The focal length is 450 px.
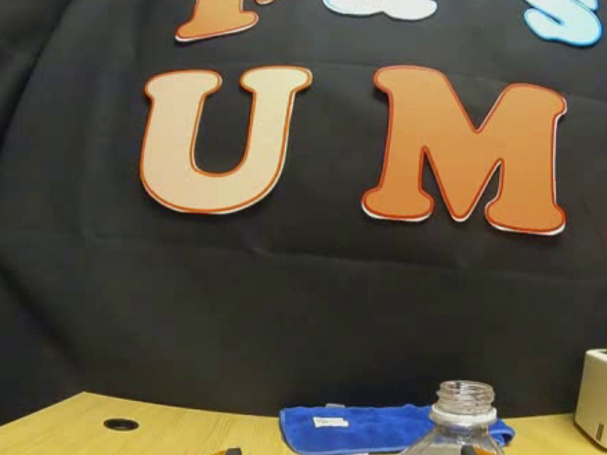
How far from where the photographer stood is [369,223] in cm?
62.7

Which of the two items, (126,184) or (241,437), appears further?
(126,184)

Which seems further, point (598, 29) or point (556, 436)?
point (598, 29)

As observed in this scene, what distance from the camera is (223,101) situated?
0.694 meters

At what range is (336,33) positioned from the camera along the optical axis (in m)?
0.697

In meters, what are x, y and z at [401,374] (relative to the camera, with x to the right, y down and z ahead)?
(0.139, 0.239, 0.593)

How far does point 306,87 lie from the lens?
676 millimetres

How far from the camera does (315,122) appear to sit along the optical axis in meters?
0.663

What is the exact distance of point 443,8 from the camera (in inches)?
26.91

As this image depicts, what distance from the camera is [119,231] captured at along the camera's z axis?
67.0 cm

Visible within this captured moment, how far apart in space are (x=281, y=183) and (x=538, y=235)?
0.398 metres

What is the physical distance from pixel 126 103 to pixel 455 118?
0.557m

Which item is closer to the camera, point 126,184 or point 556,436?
point 556,436

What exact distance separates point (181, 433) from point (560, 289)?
0.611m

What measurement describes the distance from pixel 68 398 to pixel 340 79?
74.4 cm

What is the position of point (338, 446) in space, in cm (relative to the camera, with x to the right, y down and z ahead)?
(4.0, 32.8, 52.1)

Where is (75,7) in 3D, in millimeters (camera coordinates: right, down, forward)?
(-535, -580, 802)

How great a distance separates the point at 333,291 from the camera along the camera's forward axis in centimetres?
61.9

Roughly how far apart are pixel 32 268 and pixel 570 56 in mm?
1051

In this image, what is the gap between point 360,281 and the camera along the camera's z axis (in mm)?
616

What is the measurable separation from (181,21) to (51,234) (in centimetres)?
50.3
